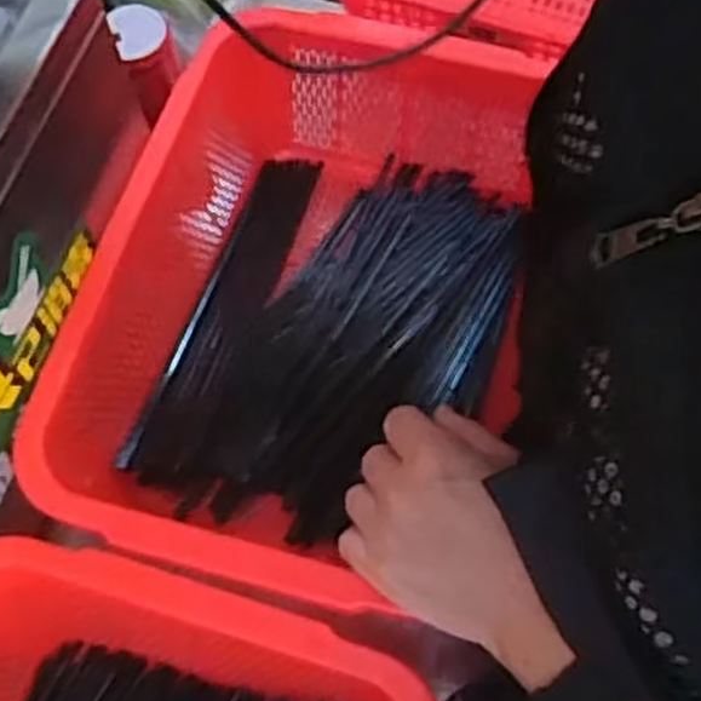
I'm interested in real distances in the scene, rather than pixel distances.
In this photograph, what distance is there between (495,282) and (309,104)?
0.172 metres

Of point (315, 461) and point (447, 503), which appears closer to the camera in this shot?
point (447, 503)

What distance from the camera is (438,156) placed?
643mm

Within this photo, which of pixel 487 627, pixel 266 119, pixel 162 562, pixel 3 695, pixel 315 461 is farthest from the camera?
pixel 266 119

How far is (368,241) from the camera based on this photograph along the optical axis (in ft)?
2.071

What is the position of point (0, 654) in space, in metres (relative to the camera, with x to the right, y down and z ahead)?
(-0.189, 0.164, 0.510)

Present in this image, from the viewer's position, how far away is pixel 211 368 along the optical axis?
0.601 meters

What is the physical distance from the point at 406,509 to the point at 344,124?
31.4cm

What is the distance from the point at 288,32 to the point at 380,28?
0.057 m

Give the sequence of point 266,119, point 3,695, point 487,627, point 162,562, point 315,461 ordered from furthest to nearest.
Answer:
point 266,119, point 315,461, point 3,695, point 162,562, point 487,627

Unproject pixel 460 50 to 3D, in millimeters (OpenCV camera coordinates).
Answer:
(65, -177, 582)

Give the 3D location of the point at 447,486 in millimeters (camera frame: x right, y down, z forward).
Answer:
(43, 60, 423)

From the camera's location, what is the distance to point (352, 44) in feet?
1.976

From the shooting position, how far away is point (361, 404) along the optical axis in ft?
1.967

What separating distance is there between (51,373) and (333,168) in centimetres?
24.9

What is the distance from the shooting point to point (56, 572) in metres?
0.463

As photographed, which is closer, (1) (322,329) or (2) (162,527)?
(2) (162,527)

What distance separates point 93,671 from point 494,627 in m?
0.242

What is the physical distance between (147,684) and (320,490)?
14.9 cm

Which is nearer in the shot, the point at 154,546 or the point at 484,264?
the point at 154,546

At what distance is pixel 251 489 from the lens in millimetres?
576

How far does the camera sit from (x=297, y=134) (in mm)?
670

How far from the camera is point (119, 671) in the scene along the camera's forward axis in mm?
522
